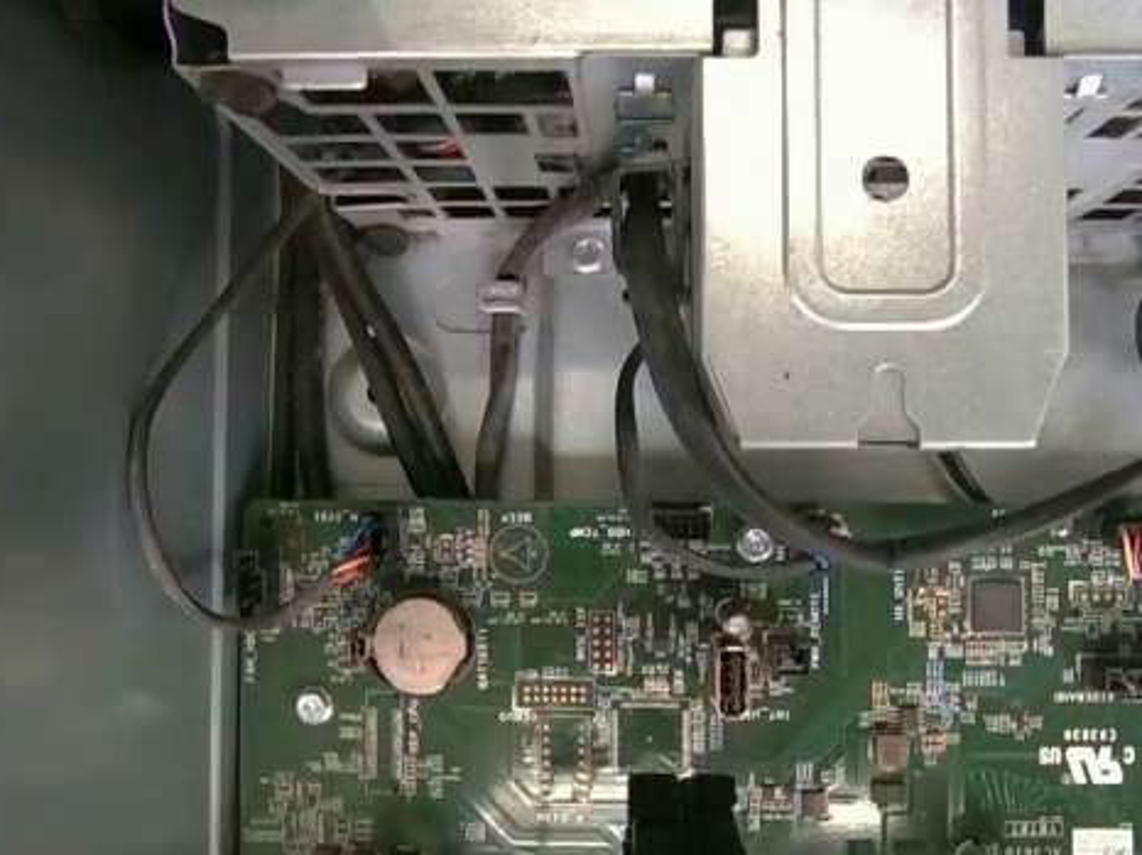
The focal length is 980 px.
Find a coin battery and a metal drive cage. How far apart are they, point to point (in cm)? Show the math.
Coin battery: pixel (422, 643), depth ≈ 20.3 cm
Metal drive cage: pixel (876, 138), depth ≈ 12.8 cm
Offset in the image plane ≈ 11.1 cm
Depth offset = 20.3 - 12.8 = 7.5 cm
Distance = √(offset in the image plane² + depth offset²) = √(11.1² + 7.5²) = 13.4 cm
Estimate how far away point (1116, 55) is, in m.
0.131
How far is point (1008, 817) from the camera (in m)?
0.206
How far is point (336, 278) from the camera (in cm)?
21.7
